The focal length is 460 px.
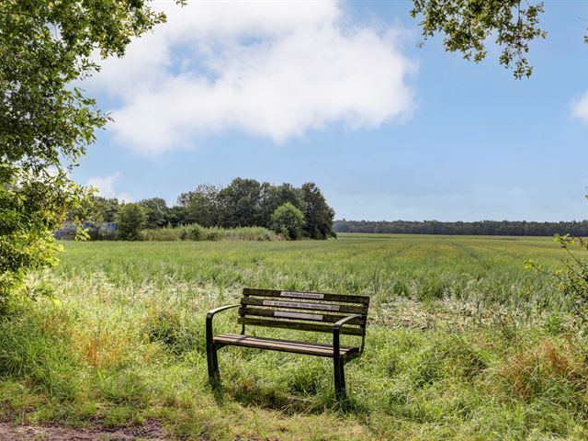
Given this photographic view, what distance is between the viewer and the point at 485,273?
12.1m

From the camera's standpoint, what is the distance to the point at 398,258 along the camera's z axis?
658 inches

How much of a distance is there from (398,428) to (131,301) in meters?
6.11

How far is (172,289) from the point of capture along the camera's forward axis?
10091 mm

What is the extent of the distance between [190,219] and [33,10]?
6256 centimetres

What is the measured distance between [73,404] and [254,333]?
2.98 m

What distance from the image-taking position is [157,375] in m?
5.10

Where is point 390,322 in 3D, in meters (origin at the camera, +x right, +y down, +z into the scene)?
(1.62, 1.70, 7.66)

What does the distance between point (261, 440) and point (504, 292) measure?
7051 mm

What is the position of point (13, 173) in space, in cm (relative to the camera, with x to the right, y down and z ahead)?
(-399, -67, 654)

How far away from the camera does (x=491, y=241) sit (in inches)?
1774

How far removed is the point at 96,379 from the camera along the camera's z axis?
491 centimetres

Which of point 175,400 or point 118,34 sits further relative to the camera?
point 118,34

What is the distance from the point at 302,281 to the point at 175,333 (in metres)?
4.64

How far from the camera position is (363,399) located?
457 centimetres

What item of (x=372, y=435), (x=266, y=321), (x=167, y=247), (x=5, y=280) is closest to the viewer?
(x=372, y=435)

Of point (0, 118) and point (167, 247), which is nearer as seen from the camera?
point (0, 118)

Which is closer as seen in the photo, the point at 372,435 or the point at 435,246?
the point at 372,435

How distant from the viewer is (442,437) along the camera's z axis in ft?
12.6

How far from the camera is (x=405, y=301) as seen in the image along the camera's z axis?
8.95 m

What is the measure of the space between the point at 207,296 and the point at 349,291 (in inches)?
121

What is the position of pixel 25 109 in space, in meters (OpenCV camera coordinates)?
(-3.50, -1.44, 5.99)

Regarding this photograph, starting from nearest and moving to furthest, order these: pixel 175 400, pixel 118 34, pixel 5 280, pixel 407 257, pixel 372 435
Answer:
pixel 372 435 < pixel 175 400 < pixel 5 280 < pixel 118 34 < pixel 407 257
